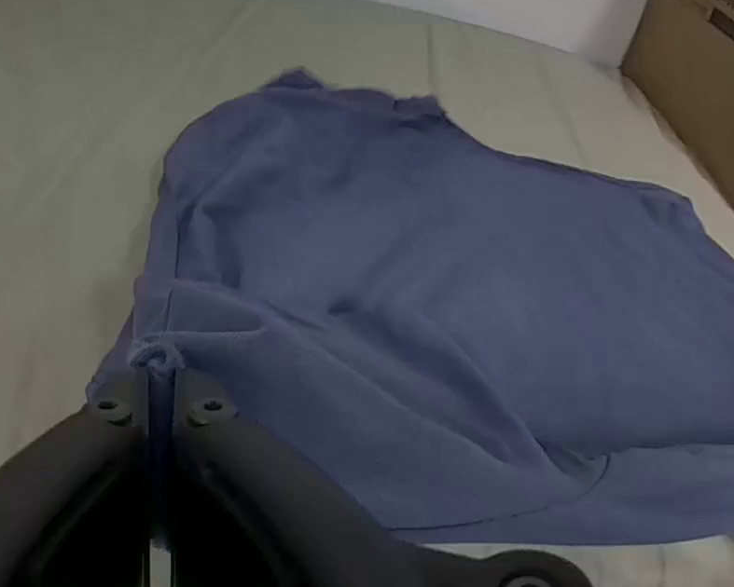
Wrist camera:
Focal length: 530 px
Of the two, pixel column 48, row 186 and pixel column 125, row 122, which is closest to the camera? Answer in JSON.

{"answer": "pixel column 48, row 186"}

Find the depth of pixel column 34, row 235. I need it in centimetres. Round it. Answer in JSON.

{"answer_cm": 30}

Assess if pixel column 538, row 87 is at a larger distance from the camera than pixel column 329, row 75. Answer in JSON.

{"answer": true}

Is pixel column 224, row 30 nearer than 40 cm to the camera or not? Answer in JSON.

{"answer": false}

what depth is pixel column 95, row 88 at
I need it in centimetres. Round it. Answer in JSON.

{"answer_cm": 43}

